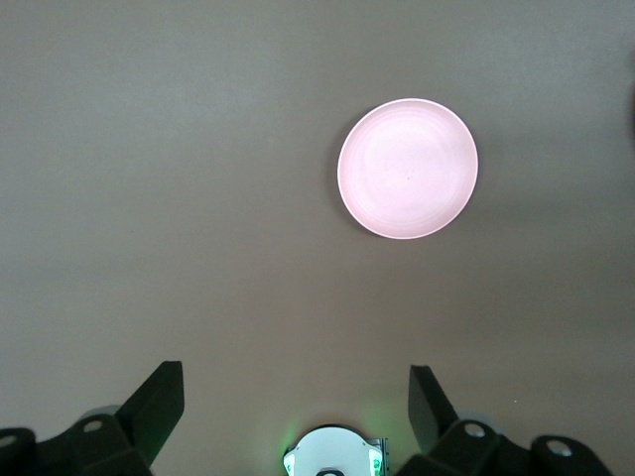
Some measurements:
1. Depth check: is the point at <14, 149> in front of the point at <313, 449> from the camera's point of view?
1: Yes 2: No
1
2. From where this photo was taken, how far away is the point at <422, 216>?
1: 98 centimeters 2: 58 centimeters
2
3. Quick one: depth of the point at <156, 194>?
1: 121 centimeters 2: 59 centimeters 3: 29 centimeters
2
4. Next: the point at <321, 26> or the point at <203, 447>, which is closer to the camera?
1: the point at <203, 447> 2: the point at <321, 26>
2
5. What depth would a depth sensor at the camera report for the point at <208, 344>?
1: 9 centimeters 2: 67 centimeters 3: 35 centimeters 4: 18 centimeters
2
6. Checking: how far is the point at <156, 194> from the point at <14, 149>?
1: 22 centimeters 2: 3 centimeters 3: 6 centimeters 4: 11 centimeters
1
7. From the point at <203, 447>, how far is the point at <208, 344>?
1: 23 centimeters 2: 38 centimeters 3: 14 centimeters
1
